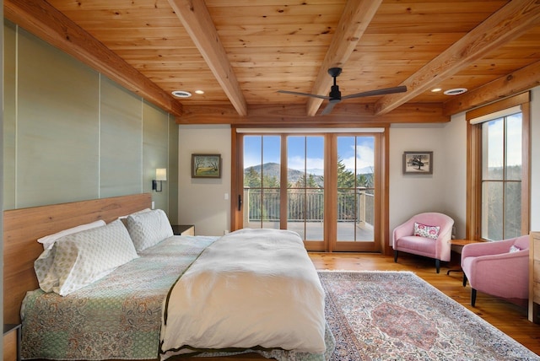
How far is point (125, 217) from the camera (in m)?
2.839
